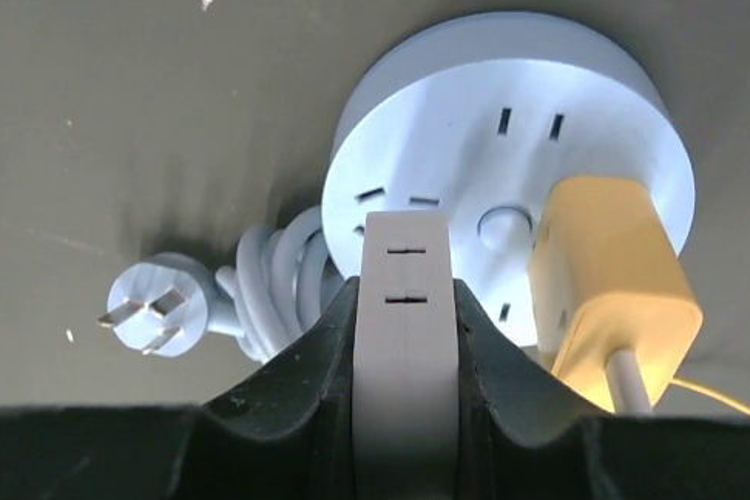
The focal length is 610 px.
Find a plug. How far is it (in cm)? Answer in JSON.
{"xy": [167, 301], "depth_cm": 21.7}
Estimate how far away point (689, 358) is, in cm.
24.5
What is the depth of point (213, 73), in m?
0.177
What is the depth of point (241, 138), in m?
0.191
